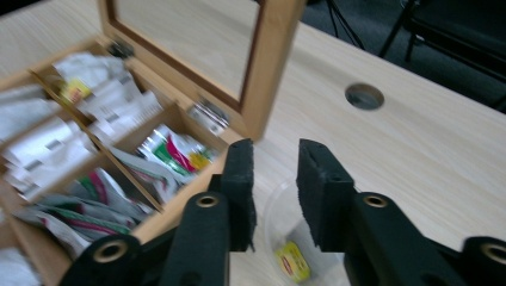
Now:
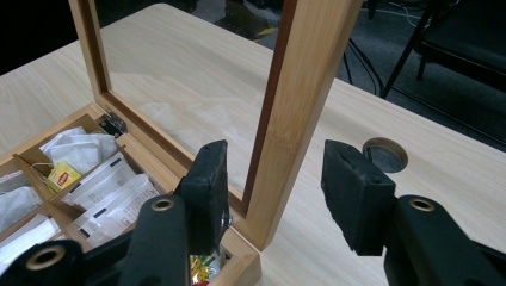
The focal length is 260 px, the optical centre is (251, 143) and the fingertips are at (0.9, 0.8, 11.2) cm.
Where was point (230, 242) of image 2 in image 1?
[227, 136]
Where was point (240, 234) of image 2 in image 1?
[236, 132]
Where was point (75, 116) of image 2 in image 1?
[83, 41]
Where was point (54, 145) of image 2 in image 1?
[66, 65]
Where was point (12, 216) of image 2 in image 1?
[32, 118]
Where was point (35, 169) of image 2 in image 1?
[49, 83]
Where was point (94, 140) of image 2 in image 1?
[104, 62]
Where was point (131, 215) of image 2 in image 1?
[139, 124]
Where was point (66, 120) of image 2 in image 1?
[74, 45]
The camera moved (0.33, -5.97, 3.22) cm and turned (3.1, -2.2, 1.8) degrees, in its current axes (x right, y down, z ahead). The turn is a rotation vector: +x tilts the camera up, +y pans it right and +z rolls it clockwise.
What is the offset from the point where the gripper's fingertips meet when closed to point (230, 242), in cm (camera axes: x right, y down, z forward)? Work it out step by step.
Same point in image 1: (227, 136)
Lens distortion: small
Corrected for the turn = (227, 136) rotated by (-3.1, 2.2, -1.8) degrees = (237, 151)
Parallax in y = 151 - 242 = -91 px
Pixels from centre = 151 - 143 = 8 px
Depth = (focal length * move down - pixels from centre * move ahead) / parallax = (260 * (-5.97) - 8 * 3.22) / (-91) = (-1552.2 - 25.76) / (-91) = -1577.96 / (-91) = 17.3 cm
Right of the camera = (x - centre x) * depth / focal length = (230 - 251) * 17.3 / 260 = -1.4 cm
Down from the camera = (y - centre y) * depth / focal length = (242 - 143) * 17.3 / 260 = 6.6 cm
Offset = (right, down, depth) - fingertips = (-1.4, 6.6, 17.3) - (0.9, 0.8, 11.2) = (-2.3, 5.8, 6.1) cm
Between the fingers? no
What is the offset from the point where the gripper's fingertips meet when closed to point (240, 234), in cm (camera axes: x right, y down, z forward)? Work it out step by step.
Same point in image 1: (236, 132)
Lens distortion: small
Corrected for the turn = (236, 132) rotated by (-3.1, 2.2, -1.8) degrees = (246, 146)
Parallax in y = 146 - 234 = -88 px
Pixels from centre = 146 - 143 = 3 px
Depth = (focal length * move down - pixels from centre * move ahead) / parallax = (260 * (-5.97) - 3 * 3.22) / (-88) = (-1552.2 - 9.66) / (-88) = -1561.86 / (-88) = 17.7 cm
Right of the camera = (x - centre x) * depth / focal length = (240 - 251) * 17.7 / 260 = -0.7 cm
Down from the camera = (y - centre y) * depth / focal length = (234 - 143) * 17.7 / 260 = 6.2 cm
Offset = (right, down, depth) - fingertips = (-0.7, 6.2, 17.7) - (0.9, 0.8, 11.2) = (-1.6, 5.4, 6.5) cm
Between the fingers? no
